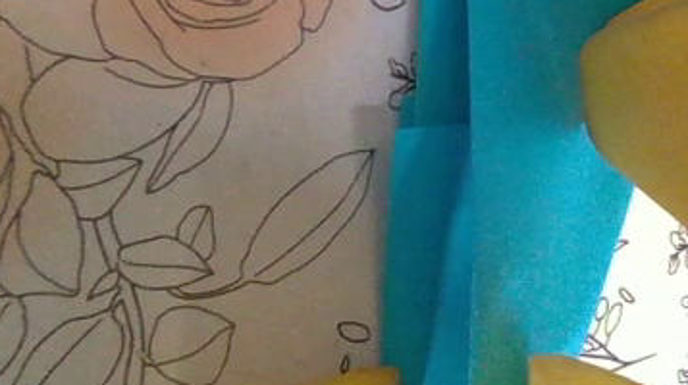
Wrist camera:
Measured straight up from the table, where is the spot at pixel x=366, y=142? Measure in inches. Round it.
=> about 0 in
